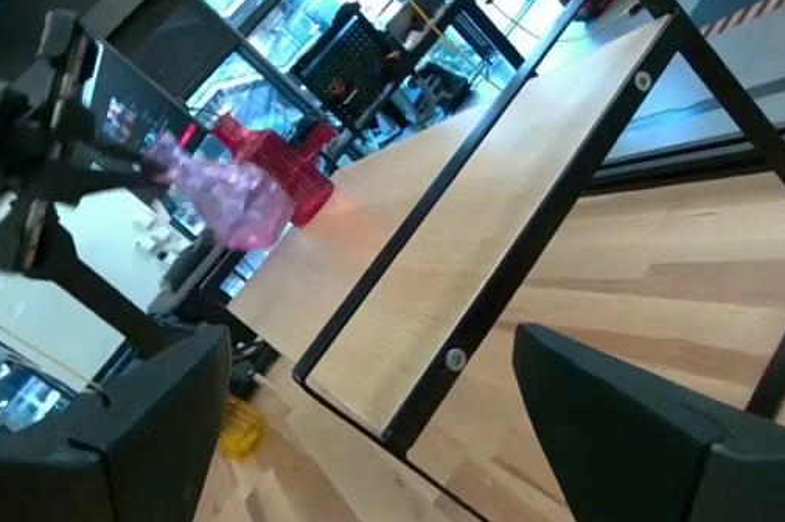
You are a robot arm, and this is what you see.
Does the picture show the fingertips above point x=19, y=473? yes
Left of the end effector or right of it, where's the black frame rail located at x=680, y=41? right
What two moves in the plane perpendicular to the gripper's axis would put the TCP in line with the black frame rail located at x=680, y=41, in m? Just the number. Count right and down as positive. 0.138, -0.068
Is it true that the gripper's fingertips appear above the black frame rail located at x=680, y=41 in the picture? no
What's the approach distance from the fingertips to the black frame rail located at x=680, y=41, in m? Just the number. 0.135
